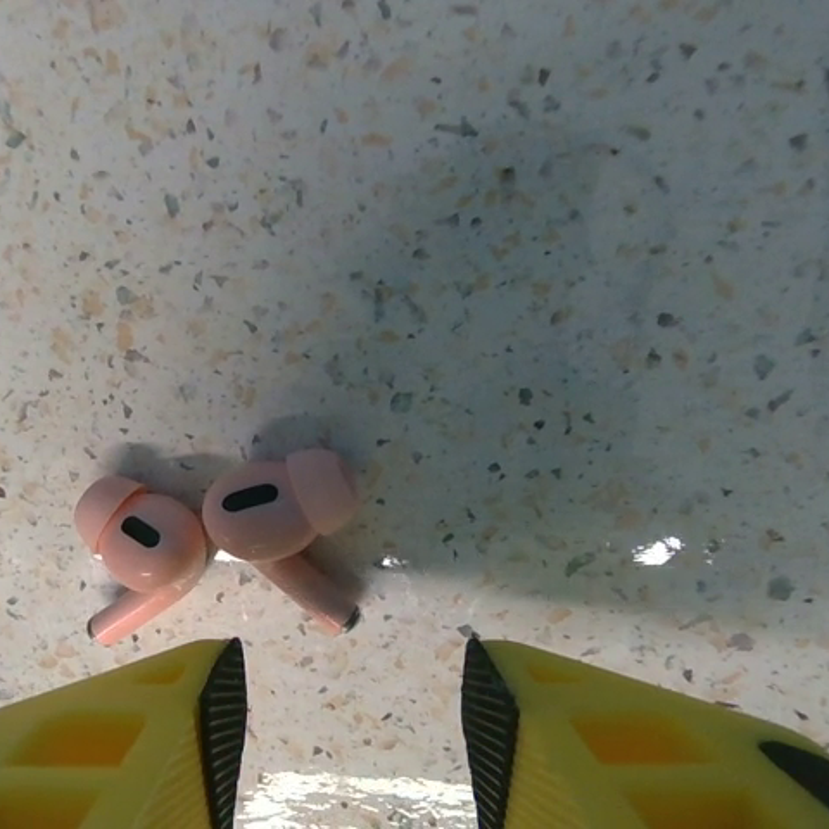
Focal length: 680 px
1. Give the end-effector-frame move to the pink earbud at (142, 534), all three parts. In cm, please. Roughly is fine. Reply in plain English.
Travel 3 cm to the left, 1 cm up and 2 cm forward.
